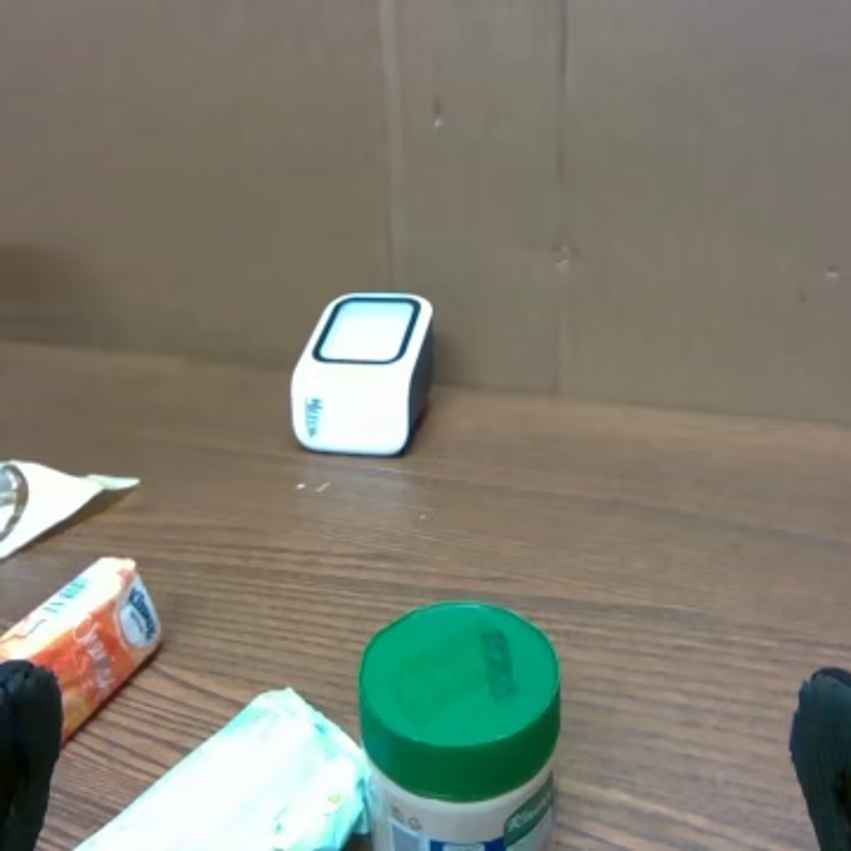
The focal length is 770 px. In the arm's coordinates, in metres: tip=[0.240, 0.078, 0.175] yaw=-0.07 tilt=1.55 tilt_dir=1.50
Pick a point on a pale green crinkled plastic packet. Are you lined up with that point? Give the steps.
Pale green crinkled plastic packet: at (261, 793)
Where the gripper would land if lowered vertically: below the picture
Offset right in the picture ~ -0.067 m
Offset up in the picture ~ 0.114 m
Picture right, in the arm's axes = (cos(yaw), sin(yaw)) = (cos(-0.07), sin(-0.07)) = (0.998, -0.070)
Picture up, in the arm's axes = (-sin(yaw), cos(yaw)) = (0.070, 0.998)
Move = offset right * picture right + offset up * picture up = -0.067 * (0.998, -0.070) + 0.114 * (0.070, 0.998) = (-0.059, 0.118) m
Goal = tip + move = (0.240, 0.078) + (-0.059, 0.118) = (0.181, 0.196) m
Distance to move = sqrt((-0.059)**2 + 0.118**2) = 0.132 m
Lined up (within 0.02 m)? 0.132 >= 0.02, so no
